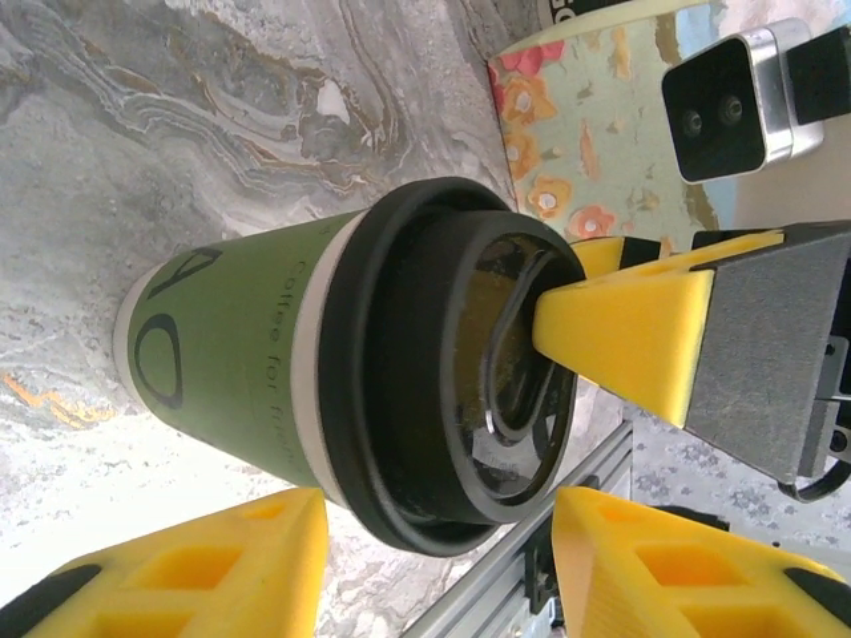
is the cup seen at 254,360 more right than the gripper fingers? No
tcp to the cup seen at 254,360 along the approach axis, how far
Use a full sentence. Depth-wise, along the approach, the cup seen at 254,360 lies in front of the fingers by 1.8 centimetres.
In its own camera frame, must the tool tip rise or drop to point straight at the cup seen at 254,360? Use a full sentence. From the wrist cam's viewpoint, getting the tool on the cup seen at 254,360 means going up.
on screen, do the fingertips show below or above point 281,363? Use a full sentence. In the frame, the fingertips are below point 281,363.
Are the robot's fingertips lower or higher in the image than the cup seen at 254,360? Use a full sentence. In the image, the robot's fingertips appear lower than the cup seen at 254,360.
